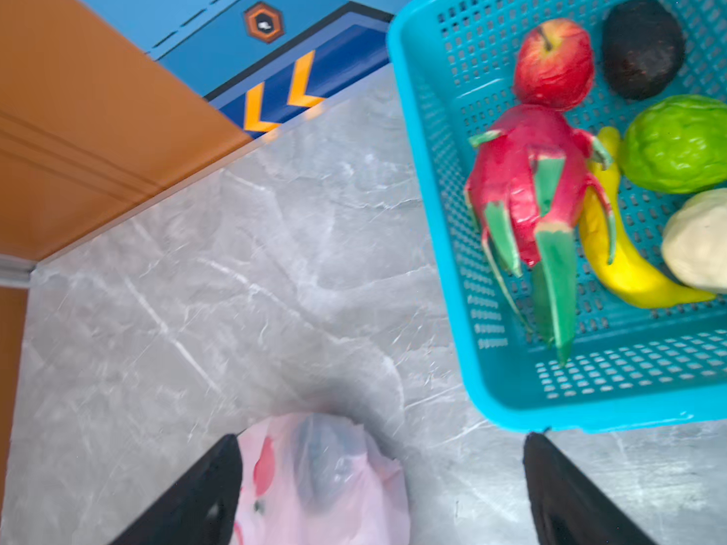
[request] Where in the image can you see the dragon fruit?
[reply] column 525, row 189
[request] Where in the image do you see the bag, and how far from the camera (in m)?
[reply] column 319, row 487, 0.273m
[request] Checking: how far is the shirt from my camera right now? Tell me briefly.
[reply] I don't see the shirt anywhere in the frame.
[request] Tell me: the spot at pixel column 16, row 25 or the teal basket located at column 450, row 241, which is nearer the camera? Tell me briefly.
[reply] Looks like the teal basket located at column 450, row 241.
